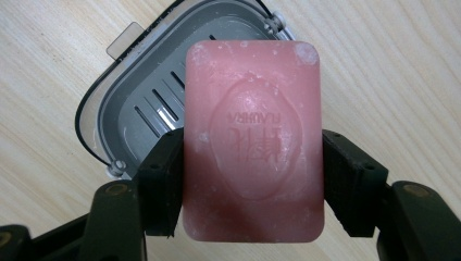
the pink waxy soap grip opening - 0.049 m
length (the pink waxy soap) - 0.072 m
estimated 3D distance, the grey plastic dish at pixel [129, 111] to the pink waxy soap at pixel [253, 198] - 0.105 m
